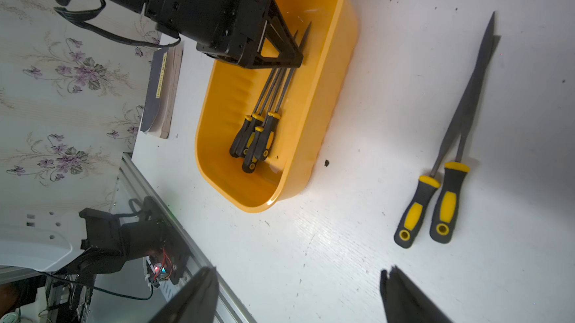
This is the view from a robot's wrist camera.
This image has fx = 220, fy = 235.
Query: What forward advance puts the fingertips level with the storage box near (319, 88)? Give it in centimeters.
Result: 13.8 centimeters
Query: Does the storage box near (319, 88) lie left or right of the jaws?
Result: right
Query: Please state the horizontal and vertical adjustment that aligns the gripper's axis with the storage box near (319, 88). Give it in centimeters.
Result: 2.1 centimeters right, then 4.8 centimeters up
